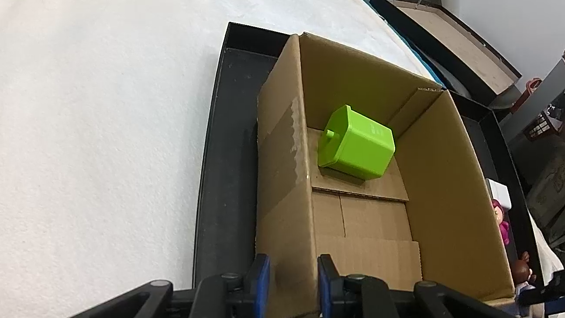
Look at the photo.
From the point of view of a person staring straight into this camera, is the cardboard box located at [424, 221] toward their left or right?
left
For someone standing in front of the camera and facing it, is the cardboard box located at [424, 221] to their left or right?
left
